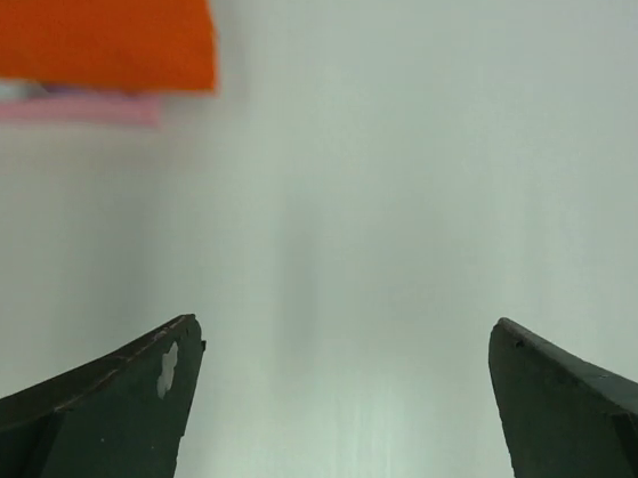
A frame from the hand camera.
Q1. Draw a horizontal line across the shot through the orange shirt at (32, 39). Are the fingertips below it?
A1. Yes.

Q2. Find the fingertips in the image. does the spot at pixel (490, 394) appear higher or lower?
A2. In the image, the spot at pixel (490, 394) appears lower than the fingertips.

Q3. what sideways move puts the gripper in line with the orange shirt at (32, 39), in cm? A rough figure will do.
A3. Estimate: 18 centimeters to the left.

